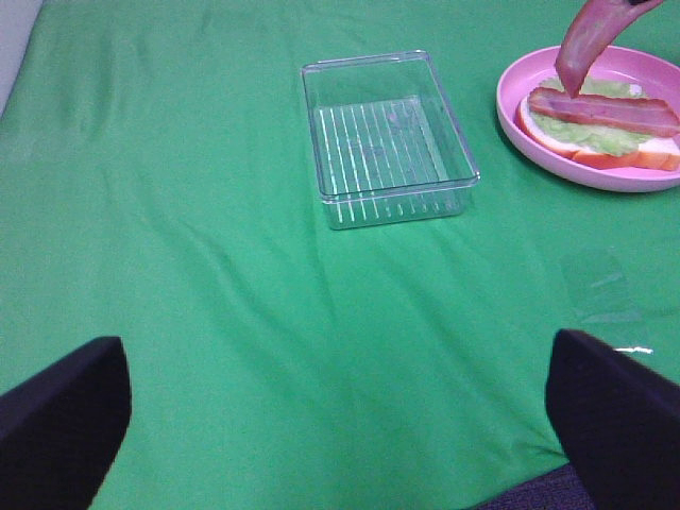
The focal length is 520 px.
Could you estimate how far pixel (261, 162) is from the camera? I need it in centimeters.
51.6
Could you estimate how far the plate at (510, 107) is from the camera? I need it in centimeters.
53.5
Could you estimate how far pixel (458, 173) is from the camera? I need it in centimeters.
46.7
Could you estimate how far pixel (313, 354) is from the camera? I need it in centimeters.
38.4
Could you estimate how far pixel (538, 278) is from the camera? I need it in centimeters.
41.9
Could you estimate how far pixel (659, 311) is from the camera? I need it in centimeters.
39.7
